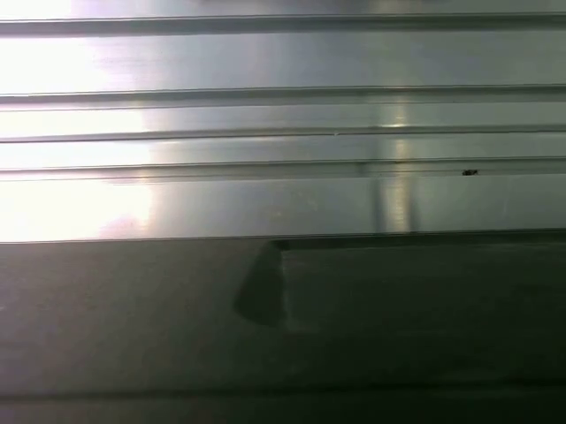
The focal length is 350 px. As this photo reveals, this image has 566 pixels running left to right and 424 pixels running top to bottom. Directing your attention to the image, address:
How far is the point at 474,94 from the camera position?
0.635 ft

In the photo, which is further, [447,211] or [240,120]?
[447,211]

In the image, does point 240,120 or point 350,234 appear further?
point 350,234

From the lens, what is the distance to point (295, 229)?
22.1cm

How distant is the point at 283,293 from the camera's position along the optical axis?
13.7cm

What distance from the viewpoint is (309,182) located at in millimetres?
218

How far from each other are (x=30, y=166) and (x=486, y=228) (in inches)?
11.25

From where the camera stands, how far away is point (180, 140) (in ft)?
0.672

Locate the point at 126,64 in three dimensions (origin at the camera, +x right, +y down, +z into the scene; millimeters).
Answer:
(-83, -82, 188)

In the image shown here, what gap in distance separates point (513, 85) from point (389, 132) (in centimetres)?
7.0

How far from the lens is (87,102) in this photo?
19.2 centimetres

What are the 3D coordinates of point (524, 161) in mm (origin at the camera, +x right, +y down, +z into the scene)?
(149, -33, 213)

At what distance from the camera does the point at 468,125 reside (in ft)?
0.663

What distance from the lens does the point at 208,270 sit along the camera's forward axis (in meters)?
0.142

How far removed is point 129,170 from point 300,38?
126 millimetres

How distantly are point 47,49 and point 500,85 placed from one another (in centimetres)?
24.9

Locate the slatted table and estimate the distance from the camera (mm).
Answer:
(264, 132), 202 mm
